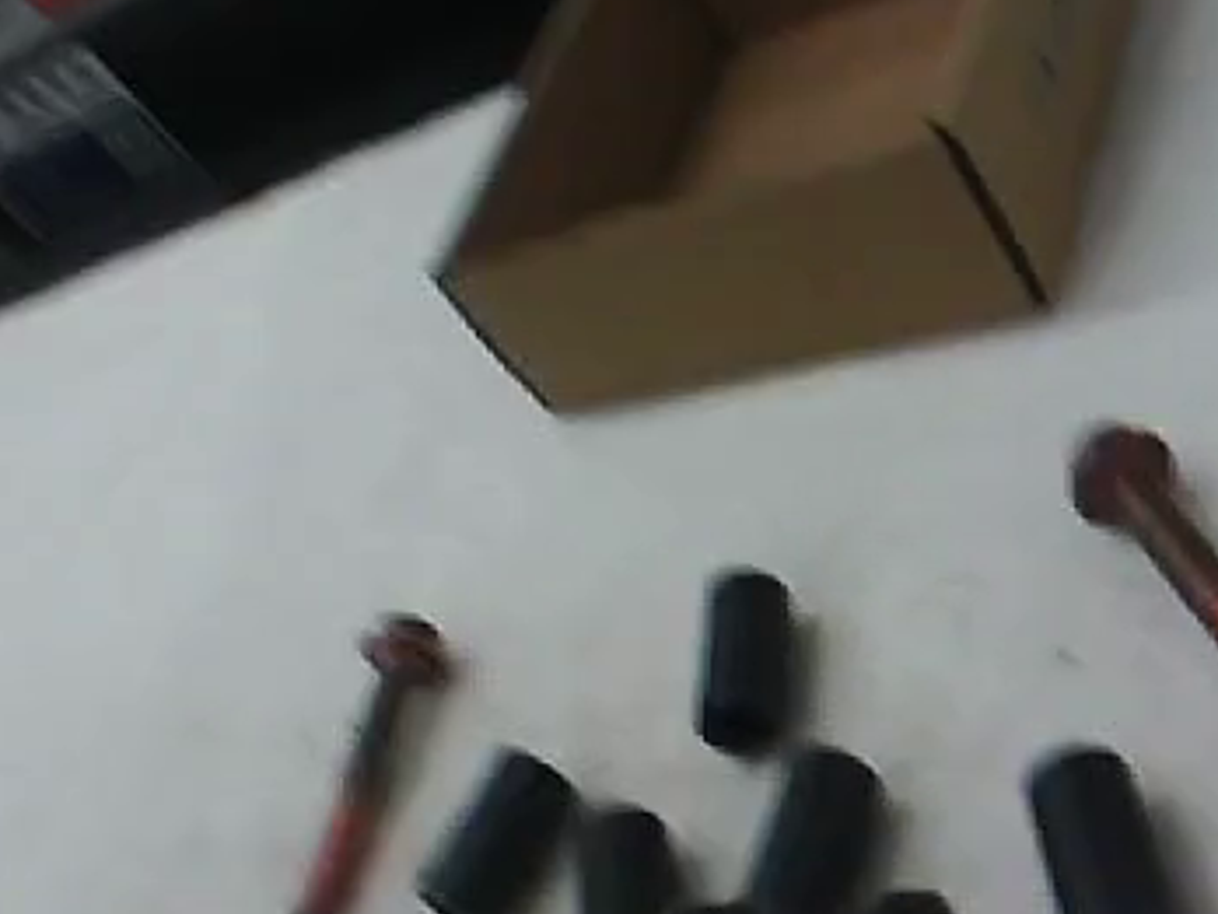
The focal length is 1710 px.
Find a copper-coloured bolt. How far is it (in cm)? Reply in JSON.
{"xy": [404, 646], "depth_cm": 40.3}
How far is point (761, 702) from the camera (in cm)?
32.9
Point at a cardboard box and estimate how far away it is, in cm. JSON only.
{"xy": [824, 75], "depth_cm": 48.2}
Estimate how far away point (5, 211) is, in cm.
85.4
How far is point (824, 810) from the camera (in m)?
0.30
